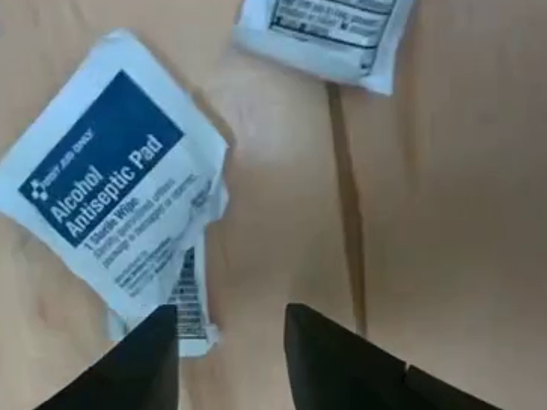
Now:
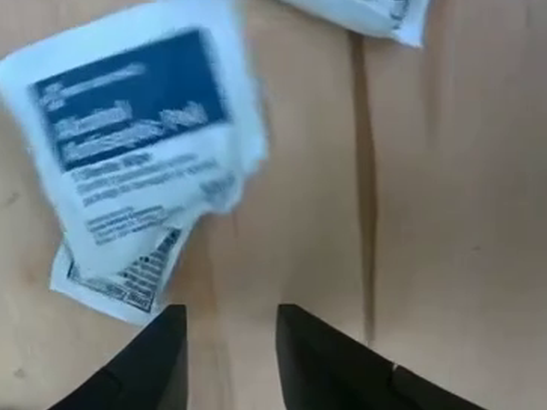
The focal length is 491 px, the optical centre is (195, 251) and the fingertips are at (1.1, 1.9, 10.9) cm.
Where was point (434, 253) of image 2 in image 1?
[423, 272]
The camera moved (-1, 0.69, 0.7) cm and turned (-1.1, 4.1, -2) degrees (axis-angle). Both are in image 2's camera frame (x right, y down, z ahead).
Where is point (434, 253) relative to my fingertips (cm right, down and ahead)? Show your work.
Match in image 1: (423, 272)
Lens distortion: small
With the camera's turn undone = (423, 272) rotated by (1.1, -4.1, 2) degrees = (381, 269)
Parallax in x = 381 − 434 = -53 px
Pixels from centre = 381 − 195 = 186 px
Depth = (focal length × move right − pixels from centre × move ahead) ÷ parallax = (491 × (-1) − 186 × 0.7) ÷ (-53) = (-491 − 130.2) ÷ (-53) = -621.2 ÷ (-53) = 11.7 cm
Right of the camera = (x − centre x) × depth ÷ focal length = (434 − 195) × 11.7 ÷ 491 = 5.7 cm
Down from the camera = (y − centre y) × depth ÷ focal length = (253 − 251) × 11.7 ÷ 491 = 0.0 cm
From the fingertips = (right, down, depth) − fingertips = (5.7, 0.0, 11.7) − (1.1, 1.9, 10.9) = (4.6, -1.9, 0.8) cm
If I closed now, would that point be between the fingertips? maybe
